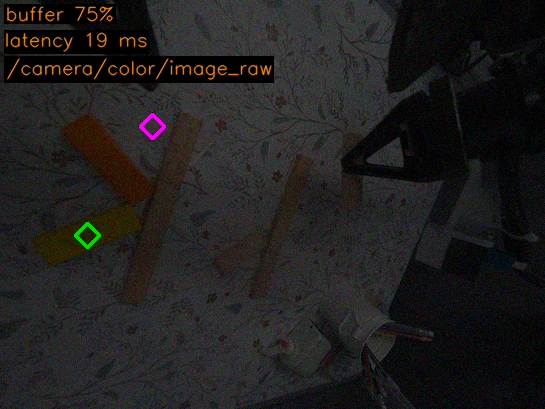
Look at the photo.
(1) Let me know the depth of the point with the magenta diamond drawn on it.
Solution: 0.257m
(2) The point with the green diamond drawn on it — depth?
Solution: 0.244m
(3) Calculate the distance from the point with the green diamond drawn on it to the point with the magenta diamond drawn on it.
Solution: 0.129m
